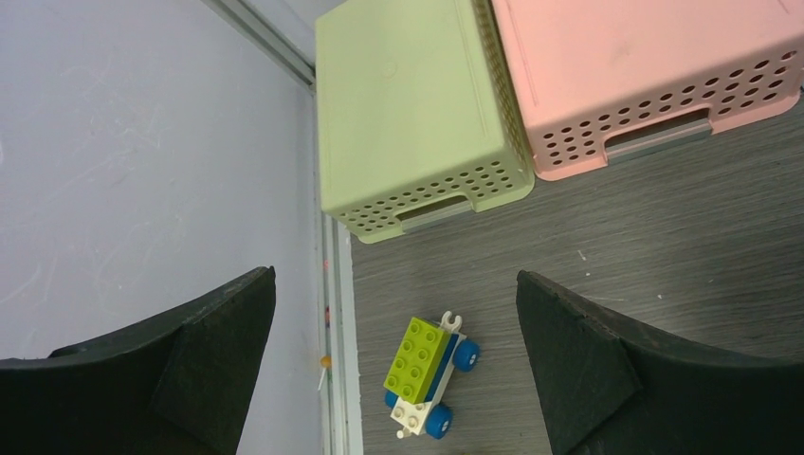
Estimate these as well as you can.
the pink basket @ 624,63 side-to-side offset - right 17.2 centimetres
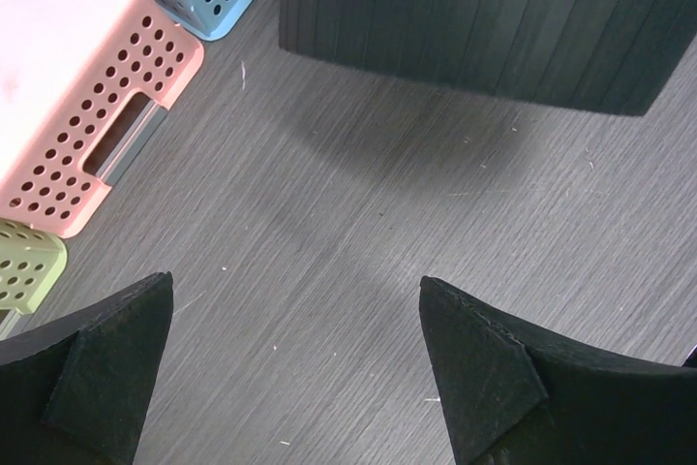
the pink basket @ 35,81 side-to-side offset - left 18.0 centimetres
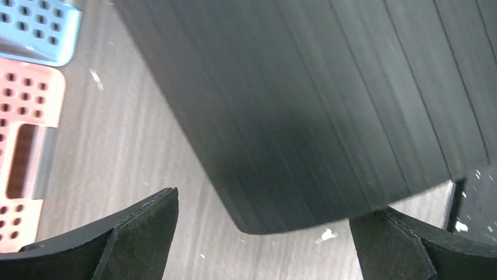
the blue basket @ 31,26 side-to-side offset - left 22.6 centimetres
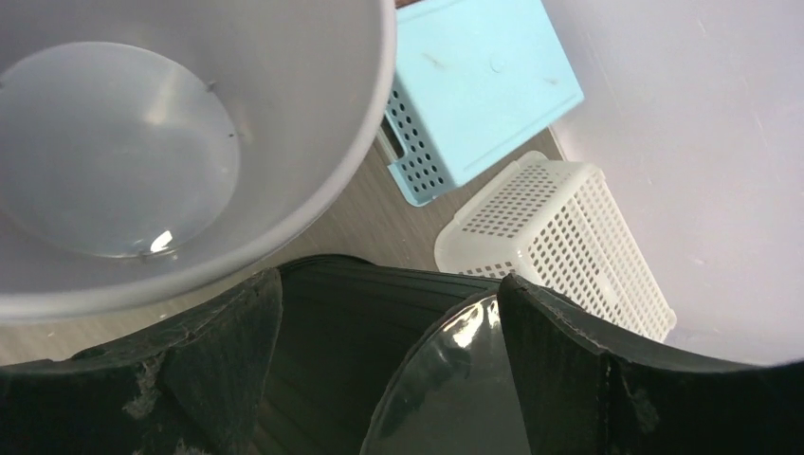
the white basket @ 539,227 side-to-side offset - right 16.4 centimetres
